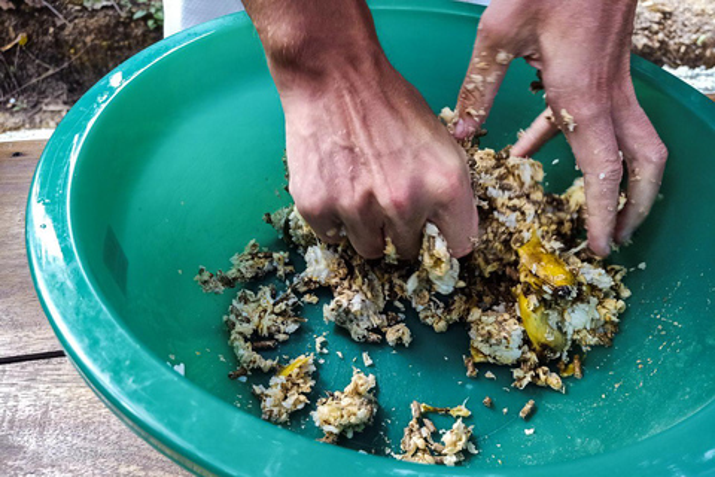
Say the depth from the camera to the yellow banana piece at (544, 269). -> 0.552 metres
